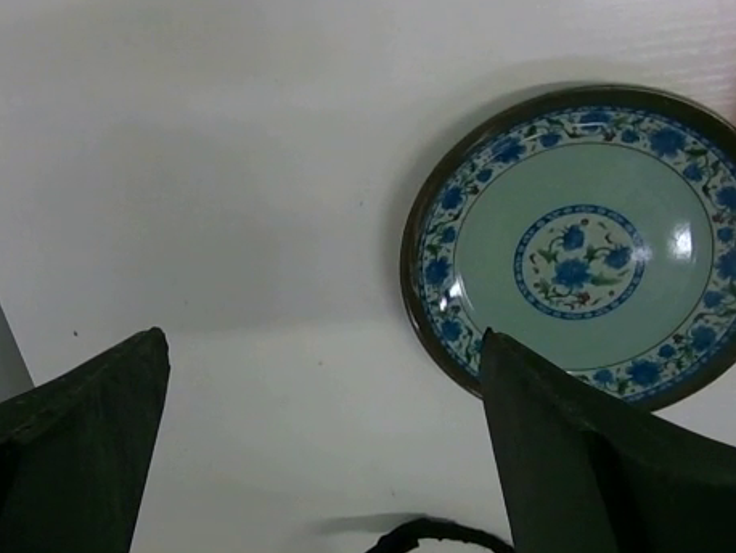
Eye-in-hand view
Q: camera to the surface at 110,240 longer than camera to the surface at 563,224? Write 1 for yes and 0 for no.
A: 1
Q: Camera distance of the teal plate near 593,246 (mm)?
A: 264 millimetres or so.
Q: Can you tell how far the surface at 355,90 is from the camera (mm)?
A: Maybe 256 millimetres.
